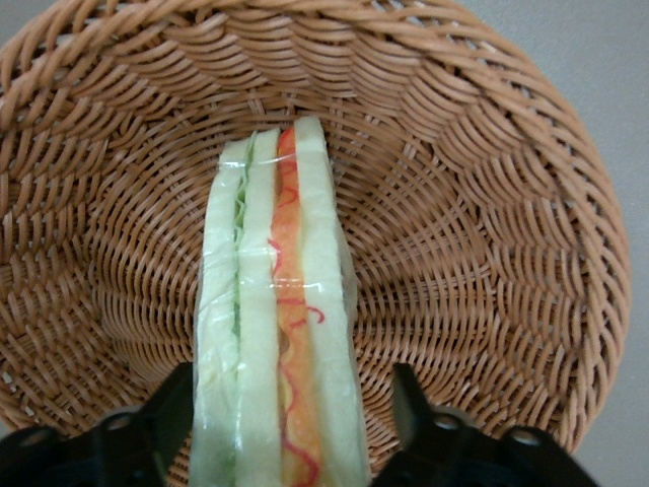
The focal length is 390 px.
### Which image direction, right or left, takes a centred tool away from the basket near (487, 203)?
left

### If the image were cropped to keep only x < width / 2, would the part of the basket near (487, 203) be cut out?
yes

